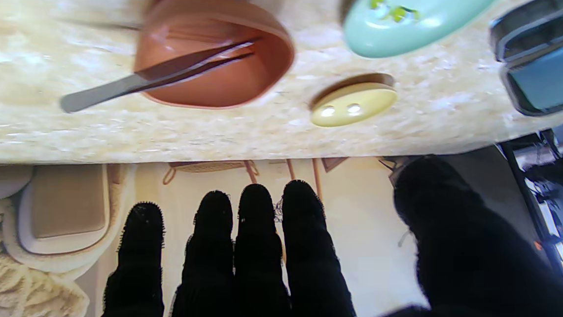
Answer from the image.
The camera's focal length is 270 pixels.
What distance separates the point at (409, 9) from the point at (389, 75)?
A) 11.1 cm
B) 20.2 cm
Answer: A
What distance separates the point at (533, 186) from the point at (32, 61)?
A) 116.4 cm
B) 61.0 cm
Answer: A
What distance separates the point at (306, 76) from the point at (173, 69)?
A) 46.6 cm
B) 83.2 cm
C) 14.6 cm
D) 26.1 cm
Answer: C
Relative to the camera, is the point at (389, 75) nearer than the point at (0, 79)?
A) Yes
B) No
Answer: B
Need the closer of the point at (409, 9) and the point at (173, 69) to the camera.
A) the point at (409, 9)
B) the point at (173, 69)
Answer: B
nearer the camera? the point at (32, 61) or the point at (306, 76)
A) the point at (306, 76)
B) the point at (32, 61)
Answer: B
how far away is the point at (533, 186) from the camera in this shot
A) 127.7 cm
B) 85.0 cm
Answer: B
